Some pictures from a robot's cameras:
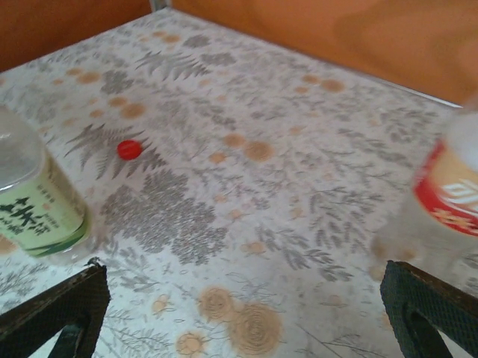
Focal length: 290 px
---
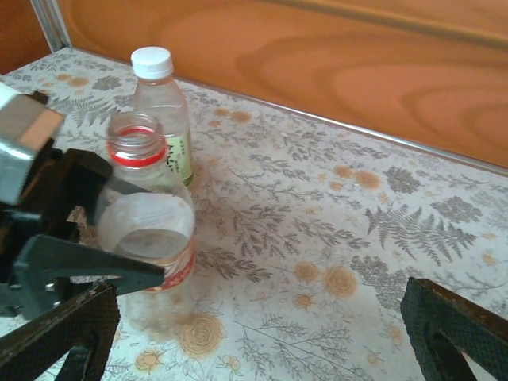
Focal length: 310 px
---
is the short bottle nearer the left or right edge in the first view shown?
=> left
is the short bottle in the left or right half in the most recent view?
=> left
